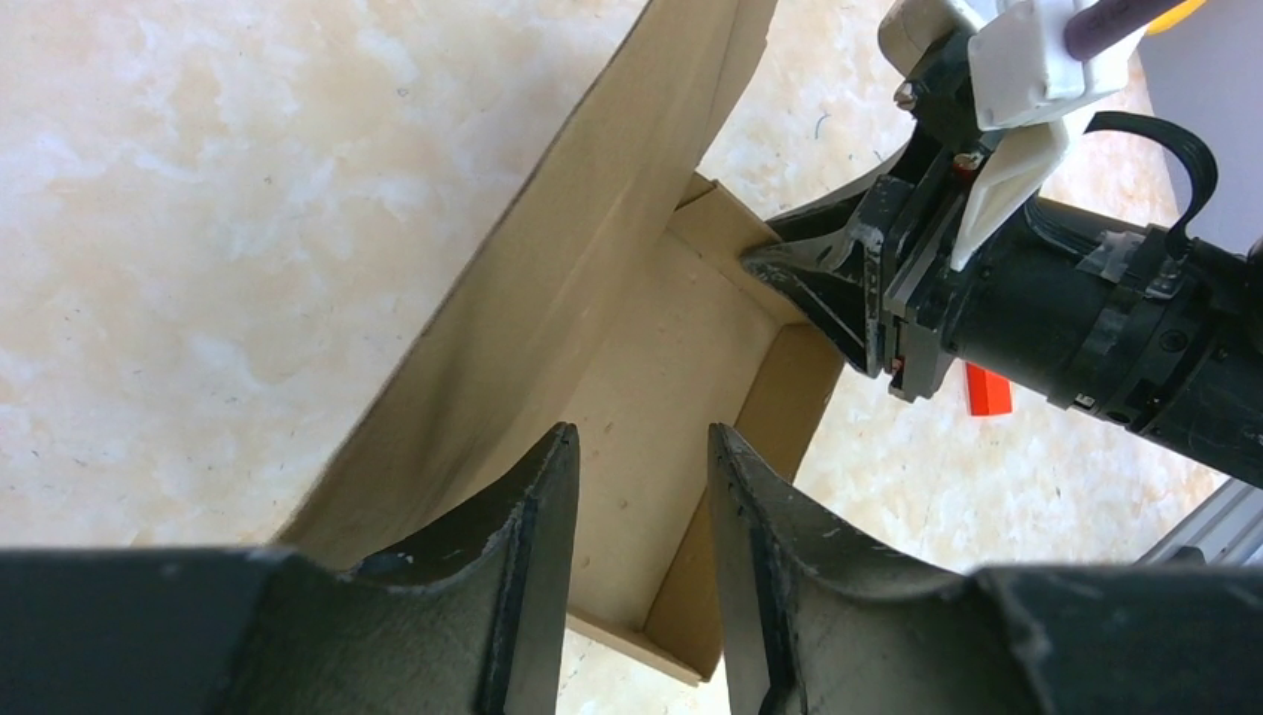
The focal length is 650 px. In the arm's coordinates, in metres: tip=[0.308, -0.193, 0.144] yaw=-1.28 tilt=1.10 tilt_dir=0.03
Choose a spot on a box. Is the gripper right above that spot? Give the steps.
Box: at (647, 371)
Spot straight below the gripper: (501, 453)
Offset right in the picture ≈ 0.067 m
Offset up in the picture ≈ 0.037 m
Picture right, in the arm's axes = (cos(yaw), sin(yaw)) = (cos(-1.28), sin(-1.28)) = (0.287, -0.958)
Picture up, in the arm's axes = (-sin(yaw), cos(yaw)) = (0.958, 0.287)
Move = offset right * picture right + offset up * picture up = 0.067 * (0.287, -0.958) + 0.037 * (0.958, 0.287) = (0.055, -0.054) m
Goal = tip + move = (0.308, -0.193) + (0.055, -0.054) = (0.363, -0.247) m
Distance to move = sqrt(0.055^2 + (-0.054)^2) = 0.077 m
Lined up (within 0.02 m)? 0.077 >= 0.02, so no
